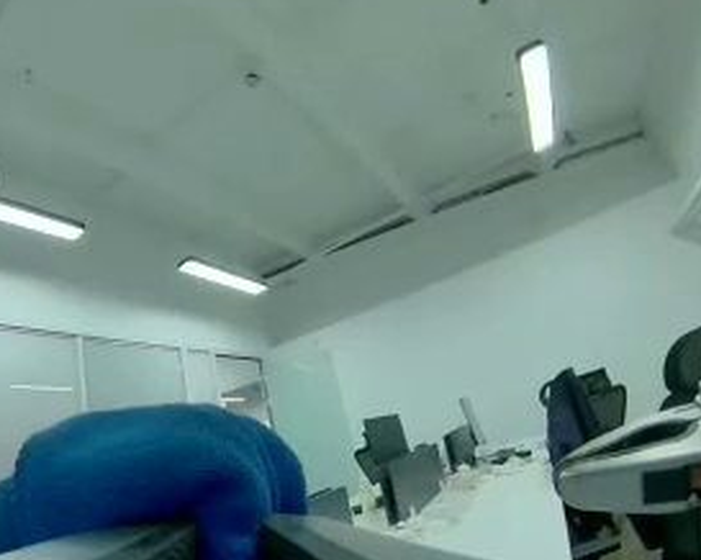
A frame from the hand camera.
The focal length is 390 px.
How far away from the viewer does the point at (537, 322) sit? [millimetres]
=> 3937 millimetres
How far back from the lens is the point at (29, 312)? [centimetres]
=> 224.2 centimetres
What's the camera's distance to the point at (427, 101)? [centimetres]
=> 328.3 centimetres
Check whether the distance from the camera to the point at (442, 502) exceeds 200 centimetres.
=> no
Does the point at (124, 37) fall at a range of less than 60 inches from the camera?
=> no
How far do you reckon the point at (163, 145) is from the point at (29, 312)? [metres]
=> 1.715 metres
